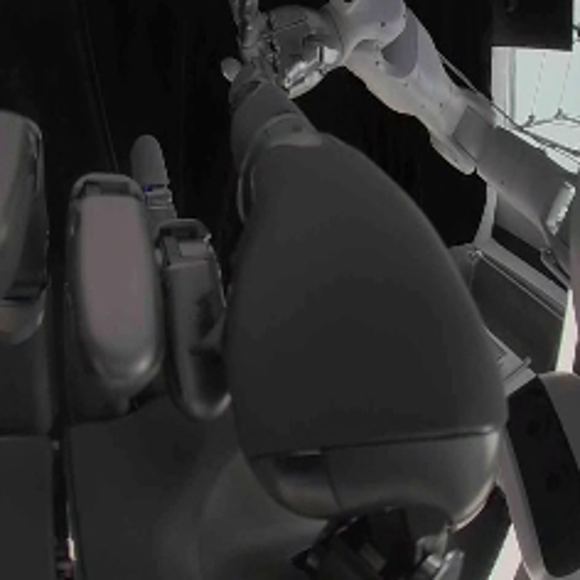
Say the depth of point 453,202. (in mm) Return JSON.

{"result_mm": 1527}

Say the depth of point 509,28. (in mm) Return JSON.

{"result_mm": 1172}

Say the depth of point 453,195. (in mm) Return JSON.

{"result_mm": 1508}

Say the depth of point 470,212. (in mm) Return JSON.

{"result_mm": 1565}

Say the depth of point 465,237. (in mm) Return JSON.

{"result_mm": 1619}

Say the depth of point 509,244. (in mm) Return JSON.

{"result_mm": 3084}

